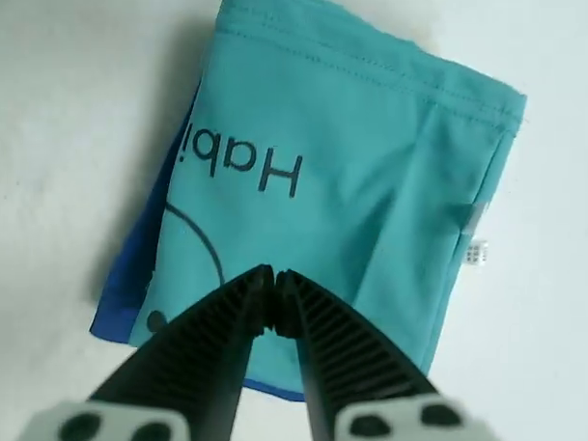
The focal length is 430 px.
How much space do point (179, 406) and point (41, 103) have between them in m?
0.18

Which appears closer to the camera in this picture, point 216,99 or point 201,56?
point 216,99

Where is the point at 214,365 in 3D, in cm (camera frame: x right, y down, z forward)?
(-1.7, 3.1, 9.4)

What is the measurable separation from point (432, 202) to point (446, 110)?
0.130 ft

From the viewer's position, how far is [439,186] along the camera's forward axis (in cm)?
19.2

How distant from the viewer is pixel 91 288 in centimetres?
23.3

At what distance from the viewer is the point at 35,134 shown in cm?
21.1

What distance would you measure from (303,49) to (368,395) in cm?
13.8

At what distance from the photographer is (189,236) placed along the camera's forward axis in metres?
0.19

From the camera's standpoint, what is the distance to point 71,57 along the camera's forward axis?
20.5cm

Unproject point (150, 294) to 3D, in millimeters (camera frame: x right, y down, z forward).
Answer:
(-63, 32, 191)

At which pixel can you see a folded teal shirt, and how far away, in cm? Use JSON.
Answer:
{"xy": [369, 185], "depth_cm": 18.8}

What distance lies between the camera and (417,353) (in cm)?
20.1

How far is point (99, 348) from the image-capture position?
0.24m

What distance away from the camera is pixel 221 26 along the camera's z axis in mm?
175

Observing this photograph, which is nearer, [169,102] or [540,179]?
[169,102]

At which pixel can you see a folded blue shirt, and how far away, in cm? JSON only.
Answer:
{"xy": [118, 316], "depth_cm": 21.6}

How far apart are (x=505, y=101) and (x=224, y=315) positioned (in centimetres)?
15.1

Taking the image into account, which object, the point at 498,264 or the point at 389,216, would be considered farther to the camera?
the point at 498,264
